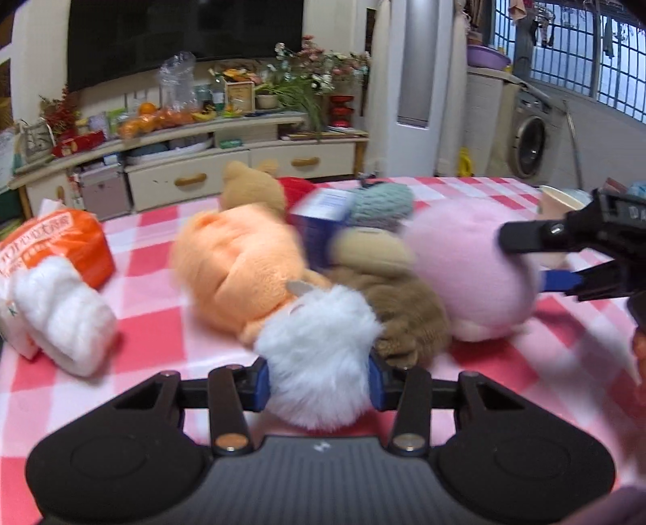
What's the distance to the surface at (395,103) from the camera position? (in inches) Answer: 47.3
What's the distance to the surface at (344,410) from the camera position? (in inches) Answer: 4.7
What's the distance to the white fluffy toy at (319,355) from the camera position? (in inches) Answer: 4.8
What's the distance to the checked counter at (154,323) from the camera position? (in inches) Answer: 7.2
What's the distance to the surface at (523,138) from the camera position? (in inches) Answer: 55.5
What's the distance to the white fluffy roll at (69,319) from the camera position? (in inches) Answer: 5.1
